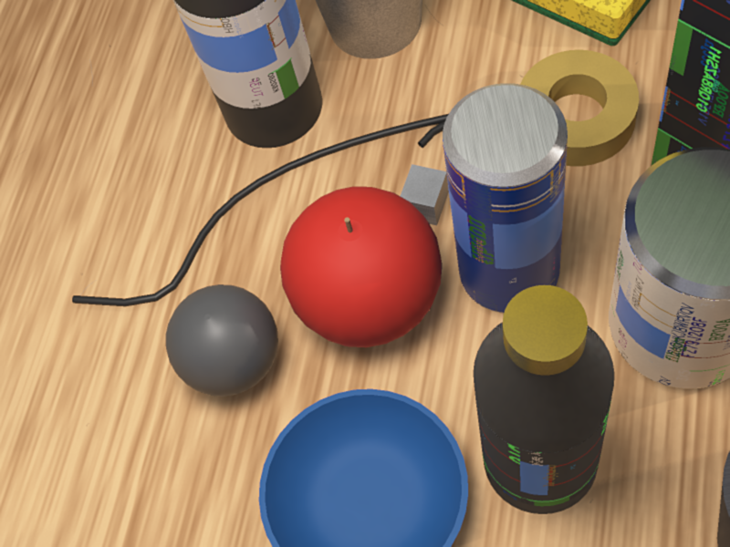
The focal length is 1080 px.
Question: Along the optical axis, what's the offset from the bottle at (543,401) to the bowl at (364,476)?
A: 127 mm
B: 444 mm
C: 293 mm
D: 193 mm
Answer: A: 127 mm

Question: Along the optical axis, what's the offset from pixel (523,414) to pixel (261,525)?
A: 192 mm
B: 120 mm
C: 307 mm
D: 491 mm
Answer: B: 120 mm

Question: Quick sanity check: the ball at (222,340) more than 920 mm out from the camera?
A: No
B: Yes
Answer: A: No

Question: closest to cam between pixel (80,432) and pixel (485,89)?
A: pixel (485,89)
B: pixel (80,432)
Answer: A: pixel (485,89)

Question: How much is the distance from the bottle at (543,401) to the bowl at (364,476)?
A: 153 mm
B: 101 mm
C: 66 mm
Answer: A: 153 mm

